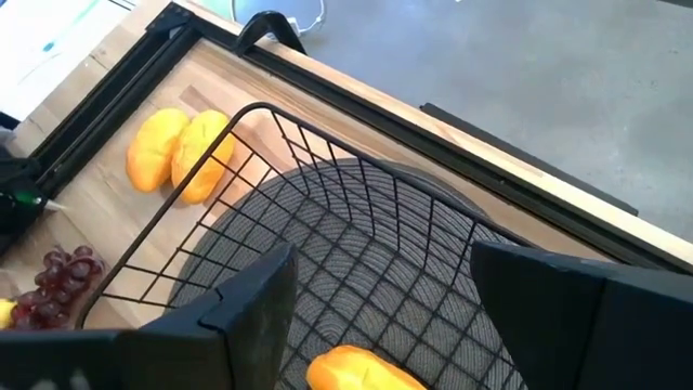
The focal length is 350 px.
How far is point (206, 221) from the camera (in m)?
0.404
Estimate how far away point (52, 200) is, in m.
0.463
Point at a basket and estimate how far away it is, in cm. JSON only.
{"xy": [381, 226], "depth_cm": 35.1}
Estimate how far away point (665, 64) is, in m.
1.214
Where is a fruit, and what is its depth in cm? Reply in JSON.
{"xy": [153, 146], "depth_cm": 42.0}
